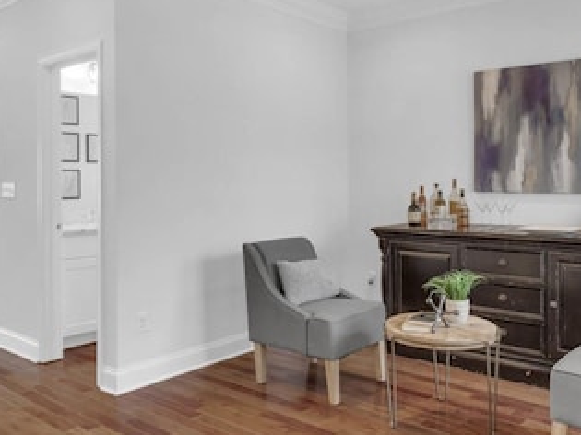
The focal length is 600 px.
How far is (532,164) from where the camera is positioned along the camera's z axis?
4.32 meters

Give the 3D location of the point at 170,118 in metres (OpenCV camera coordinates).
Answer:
(-0.80, -0.67, 4.11)

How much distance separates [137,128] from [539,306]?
9.30ft

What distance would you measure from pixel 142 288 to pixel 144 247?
26 centimetres

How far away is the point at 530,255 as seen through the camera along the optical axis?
3.81m

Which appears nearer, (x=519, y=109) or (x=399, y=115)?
(x=519, y=109)

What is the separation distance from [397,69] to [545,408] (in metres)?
2.99

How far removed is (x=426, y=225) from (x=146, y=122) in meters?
2.22

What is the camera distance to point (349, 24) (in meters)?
5.46

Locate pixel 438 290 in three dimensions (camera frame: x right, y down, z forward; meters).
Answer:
(0.90, 0.44, 3.60)

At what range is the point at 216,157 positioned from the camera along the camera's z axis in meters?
4.43

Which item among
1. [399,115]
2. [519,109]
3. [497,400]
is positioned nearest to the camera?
[497,400]

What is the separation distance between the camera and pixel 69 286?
4855 millimetres

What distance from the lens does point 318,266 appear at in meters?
4.21

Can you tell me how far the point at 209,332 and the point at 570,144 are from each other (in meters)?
2.92

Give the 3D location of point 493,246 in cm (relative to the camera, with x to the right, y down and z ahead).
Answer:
(138, 19, 398)

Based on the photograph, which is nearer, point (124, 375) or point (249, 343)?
point (124, 375)

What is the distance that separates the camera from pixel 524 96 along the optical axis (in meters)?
4.33

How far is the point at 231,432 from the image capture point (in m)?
3.26

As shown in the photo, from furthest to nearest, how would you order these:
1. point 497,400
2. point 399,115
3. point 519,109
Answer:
point 399,115 → point 519,109 → point 497,400

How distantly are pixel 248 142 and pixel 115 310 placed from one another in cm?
160

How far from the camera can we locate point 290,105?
16.5 feet
